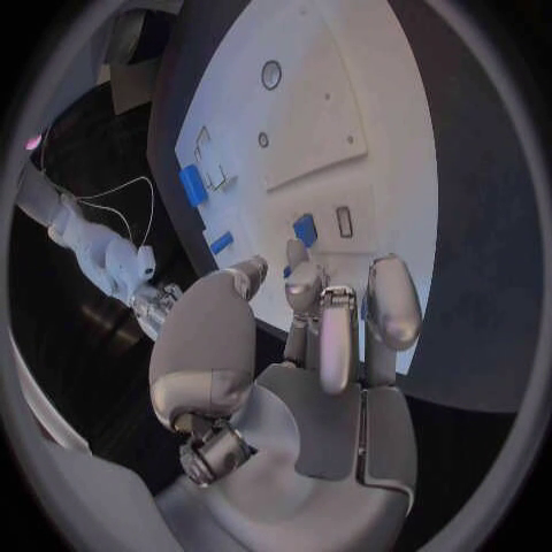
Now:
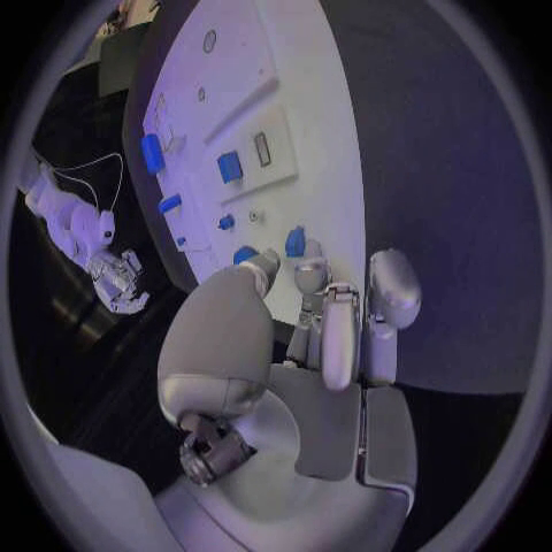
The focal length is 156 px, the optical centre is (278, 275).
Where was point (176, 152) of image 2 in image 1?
[224, 190]
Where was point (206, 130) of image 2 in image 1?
[270, 181]
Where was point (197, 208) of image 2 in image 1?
[252, 249]
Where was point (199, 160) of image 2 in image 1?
[258, 207]
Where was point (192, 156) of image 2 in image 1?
[248, 201]
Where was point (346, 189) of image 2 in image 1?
[418, 269]
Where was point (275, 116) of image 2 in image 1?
[362, 193]
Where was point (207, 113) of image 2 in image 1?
[272, 163]
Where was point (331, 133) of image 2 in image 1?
[414, 222]
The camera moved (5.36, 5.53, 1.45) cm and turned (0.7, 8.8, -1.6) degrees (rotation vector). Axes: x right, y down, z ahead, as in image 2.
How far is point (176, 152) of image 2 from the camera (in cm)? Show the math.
Match in image 1: (224, 190)
Lens distortion: too large to triangulate
Depth by eye ≈ 19.0 cm
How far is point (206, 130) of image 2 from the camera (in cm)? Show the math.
Match in image 1: (270, 181)
Lens distortion: too large to triangulate
Depth by eye ≈ 13.9 cm
